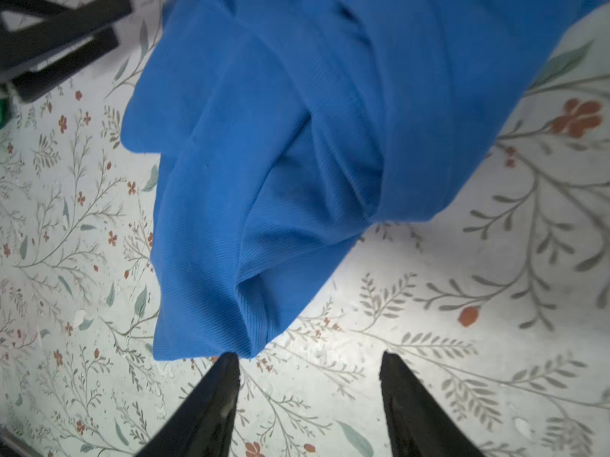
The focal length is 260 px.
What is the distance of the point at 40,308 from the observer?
0.319 metres

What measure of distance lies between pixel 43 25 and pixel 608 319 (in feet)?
0.946

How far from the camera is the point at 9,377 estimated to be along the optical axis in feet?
1.213

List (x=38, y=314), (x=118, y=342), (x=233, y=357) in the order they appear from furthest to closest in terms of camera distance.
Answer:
(x=38, y=314)
(x=118, y=342)
(x=233, y=357)

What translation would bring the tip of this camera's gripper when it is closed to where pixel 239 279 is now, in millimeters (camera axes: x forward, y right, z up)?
(49, -37, 22)

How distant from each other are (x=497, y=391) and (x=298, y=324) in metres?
0.109

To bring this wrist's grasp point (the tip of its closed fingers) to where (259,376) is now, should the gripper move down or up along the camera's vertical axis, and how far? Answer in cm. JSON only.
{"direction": "down", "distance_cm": 5.1}

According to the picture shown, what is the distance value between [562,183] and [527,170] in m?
0.014

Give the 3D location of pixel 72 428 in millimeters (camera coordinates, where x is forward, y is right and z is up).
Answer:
(303, -266, -214)

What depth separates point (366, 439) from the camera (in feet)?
0.506

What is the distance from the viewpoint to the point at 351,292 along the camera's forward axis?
0.498 feet

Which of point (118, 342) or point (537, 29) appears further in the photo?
point (118, 342)

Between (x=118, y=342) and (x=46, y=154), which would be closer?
(x=118, y=342)

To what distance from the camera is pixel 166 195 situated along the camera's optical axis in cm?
16.2

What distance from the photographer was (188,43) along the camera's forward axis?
0.155m

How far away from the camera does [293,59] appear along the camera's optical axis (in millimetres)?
115

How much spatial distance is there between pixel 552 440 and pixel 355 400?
3.62 inches

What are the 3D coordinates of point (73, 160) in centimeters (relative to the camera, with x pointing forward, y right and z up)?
(26.7, -23.8, 6.6)

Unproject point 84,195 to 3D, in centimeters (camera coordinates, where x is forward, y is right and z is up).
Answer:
(26.3, -22.3, 3.2)

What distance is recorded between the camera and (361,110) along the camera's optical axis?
4.34 inches

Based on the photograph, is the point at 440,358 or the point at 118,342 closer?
the point at 440,358

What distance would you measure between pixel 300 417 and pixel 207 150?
17.1 centimetres

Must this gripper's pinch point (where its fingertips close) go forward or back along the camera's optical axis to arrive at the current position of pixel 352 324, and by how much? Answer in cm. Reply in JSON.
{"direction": "forward", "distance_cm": 5.8}

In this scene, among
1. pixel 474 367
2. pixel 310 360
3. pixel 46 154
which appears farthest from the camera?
pixel 46 154

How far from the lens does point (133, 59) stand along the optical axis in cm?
21.9

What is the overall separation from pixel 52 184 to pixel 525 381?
1.426 feet

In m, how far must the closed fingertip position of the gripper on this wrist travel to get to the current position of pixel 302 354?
0.079
